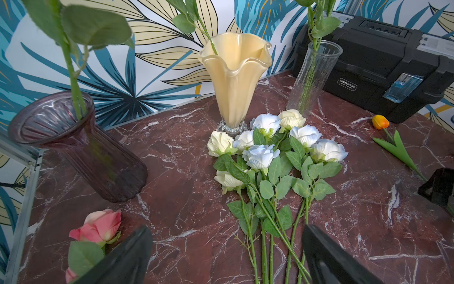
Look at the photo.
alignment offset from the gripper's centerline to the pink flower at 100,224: 231 millimeters to the left, then 170 millimeters down
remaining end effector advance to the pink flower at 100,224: 132 millimeters
